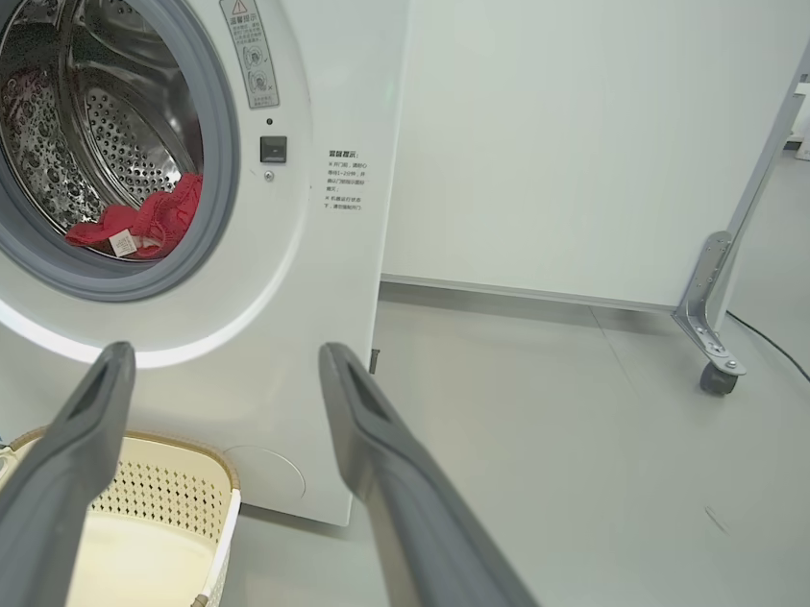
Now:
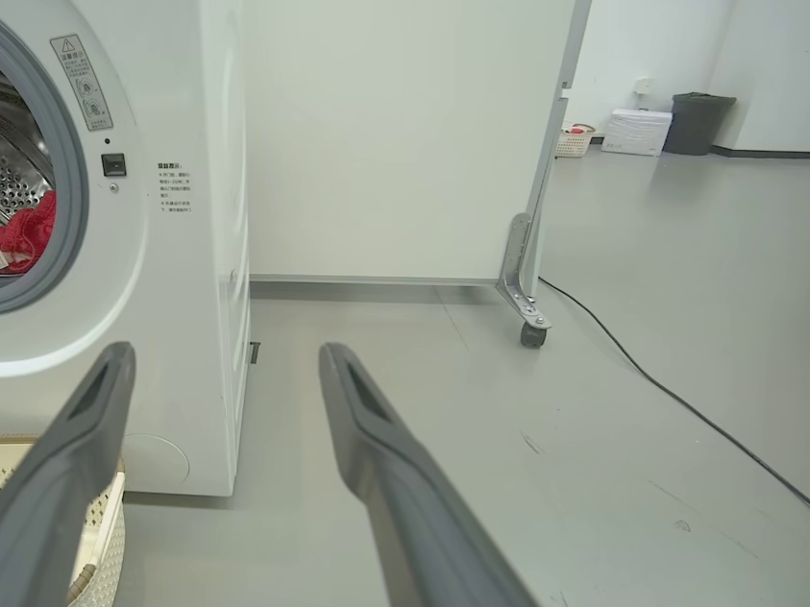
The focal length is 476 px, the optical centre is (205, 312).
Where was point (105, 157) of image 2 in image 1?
[264, 139]
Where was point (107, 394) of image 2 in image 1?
on the gripper
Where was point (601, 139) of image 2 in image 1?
[797, 144]
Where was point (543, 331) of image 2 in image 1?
[733, 378]
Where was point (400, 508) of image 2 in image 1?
on the gripper
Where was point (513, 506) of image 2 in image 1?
[689, 590]
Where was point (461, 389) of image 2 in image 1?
[625, 435]
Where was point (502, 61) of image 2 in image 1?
[723, 46]
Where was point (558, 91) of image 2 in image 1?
[793, 86]
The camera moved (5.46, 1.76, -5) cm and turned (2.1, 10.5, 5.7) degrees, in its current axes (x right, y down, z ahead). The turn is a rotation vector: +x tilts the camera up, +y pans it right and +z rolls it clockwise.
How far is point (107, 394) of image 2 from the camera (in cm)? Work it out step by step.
In image 1: it moves with the camera, so can't triangulate
Depth by eye ≈ 8.6 cm
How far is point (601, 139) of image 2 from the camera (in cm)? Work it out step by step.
In image 1: (797, 144)
Lens distortion: too large to triangulate
Depth by eye ≈ 244.0 cm
